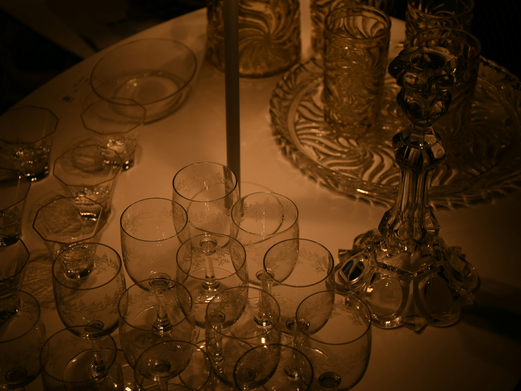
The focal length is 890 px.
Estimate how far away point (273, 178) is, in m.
0.876
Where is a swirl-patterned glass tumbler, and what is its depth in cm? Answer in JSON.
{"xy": [354, 67], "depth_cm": 86.2}
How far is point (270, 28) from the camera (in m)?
0.979
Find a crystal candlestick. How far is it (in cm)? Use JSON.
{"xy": [411, 224], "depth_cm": 72.2}
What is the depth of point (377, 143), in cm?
90.4
